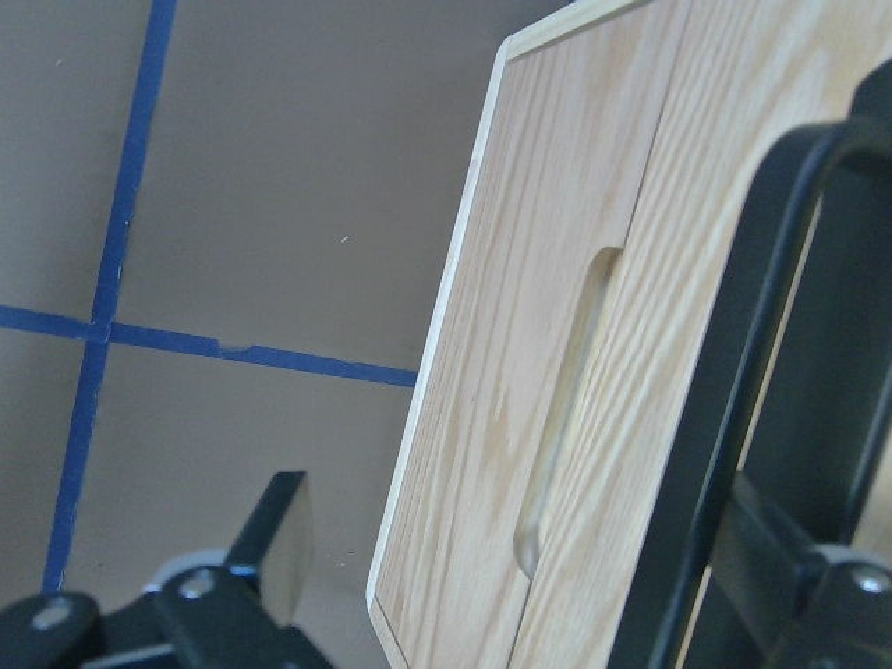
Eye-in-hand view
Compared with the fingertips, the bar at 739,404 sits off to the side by 0.043 metres to the right.
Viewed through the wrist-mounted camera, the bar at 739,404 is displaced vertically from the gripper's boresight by 0.031 metres up.
